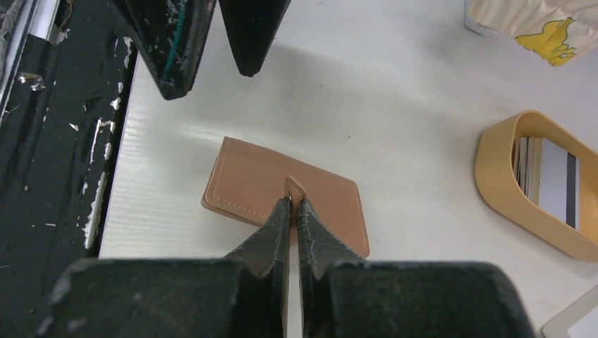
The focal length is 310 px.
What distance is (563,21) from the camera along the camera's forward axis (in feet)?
0.571

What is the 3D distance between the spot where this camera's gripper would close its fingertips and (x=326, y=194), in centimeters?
5.5

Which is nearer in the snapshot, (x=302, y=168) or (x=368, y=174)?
(x=302, y=168)

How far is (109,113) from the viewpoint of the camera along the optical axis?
203 millimetres

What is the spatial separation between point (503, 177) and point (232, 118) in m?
0.240

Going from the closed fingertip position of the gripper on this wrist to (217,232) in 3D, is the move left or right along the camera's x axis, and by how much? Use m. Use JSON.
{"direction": "left", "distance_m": 0.053}

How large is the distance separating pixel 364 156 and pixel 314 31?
124 millimetres

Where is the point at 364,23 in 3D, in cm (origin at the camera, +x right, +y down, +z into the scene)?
(6.7, -14.6, 30.2)

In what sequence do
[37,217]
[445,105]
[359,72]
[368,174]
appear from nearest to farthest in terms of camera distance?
[37,217] → [368,174] → [359,72] → [445,105]

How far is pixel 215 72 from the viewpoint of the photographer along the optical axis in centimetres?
23.7

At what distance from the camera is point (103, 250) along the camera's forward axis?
185 mm

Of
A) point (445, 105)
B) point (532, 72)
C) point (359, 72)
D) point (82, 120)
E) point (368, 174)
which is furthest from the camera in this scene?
point (532, 72)

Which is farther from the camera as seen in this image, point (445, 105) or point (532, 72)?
point (532, 72)

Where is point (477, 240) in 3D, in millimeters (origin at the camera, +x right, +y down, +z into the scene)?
(170, 67, 286)

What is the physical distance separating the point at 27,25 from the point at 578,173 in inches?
19.11

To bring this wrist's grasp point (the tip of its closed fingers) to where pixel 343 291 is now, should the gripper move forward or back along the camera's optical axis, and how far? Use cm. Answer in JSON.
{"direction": "back", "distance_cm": 11.8}

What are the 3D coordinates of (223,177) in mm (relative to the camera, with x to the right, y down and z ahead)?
(-41, 4, 168)

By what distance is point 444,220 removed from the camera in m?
0.278

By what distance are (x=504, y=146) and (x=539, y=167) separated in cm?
5.4

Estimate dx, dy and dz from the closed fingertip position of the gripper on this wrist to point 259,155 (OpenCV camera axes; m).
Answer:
(-0.023, -0.026, 0.047)

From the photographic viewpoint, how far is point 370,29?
0.995 feet

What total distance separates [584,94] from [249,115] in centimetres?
46.1

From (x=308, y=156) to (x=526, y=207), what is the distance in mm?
200

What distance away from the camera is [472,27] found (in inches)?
14.05

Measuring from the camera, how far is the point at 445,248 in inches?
10.69

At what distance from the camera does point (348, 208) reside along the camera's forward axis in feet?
0.655

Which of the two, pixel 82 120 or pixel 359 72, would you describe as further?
pixel 359 72
